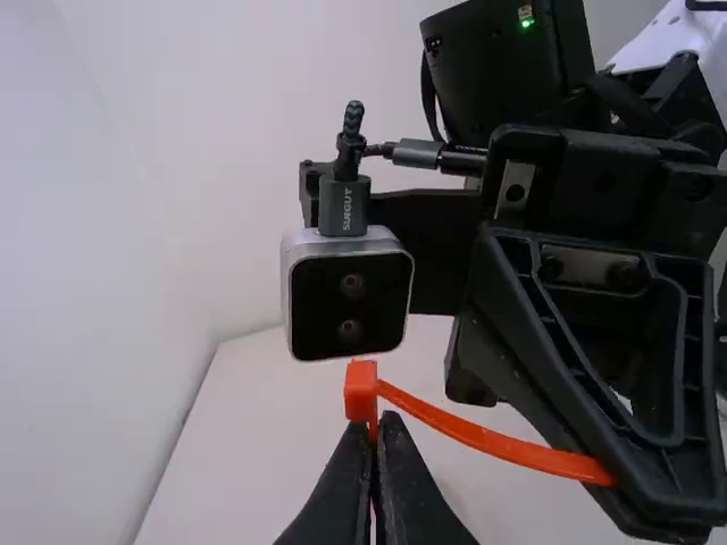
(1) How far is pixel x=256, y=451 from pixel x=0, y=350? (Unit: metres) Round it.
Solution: 0.32 metres
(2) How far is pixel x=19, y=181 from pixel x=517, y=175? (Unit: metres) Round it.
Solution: 0.60 metres
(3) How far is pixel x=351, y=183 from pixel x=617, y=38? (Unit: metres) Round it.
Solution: 0.89 metres
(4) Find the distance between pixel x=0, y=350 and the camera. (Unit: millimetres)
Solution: 434 millimetres
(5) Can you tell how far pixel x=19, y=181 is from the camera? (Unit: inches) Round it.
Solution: 20 inches
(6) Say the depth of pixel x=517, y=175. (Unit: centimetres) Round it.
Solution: 14 centimetres
